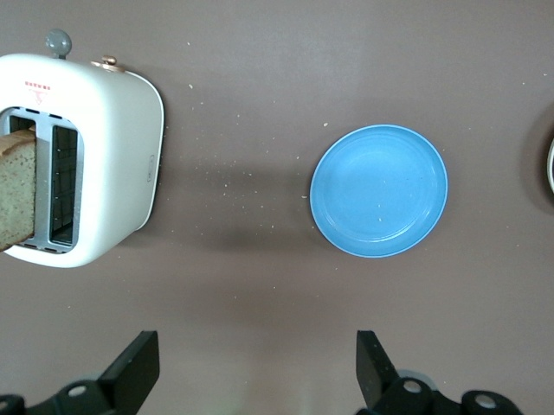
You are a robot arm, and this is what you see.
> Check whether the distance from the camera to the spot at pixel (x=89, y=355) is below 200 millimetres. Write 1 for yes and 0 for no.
0
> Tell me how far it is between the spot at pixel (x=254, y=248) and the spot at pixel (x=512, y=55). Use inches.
It's about 17.9 inches.
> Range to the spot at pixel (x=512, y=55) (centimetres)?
That's 45.1 centimetres.
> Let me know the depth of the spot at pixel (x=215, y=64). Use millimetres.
459 millimetres.
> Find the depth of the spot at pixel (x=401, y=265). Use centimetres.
Somewhere near 54.3 centimetres.
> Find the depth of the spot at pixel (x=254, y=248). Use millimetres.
538 millimetres, roughly.
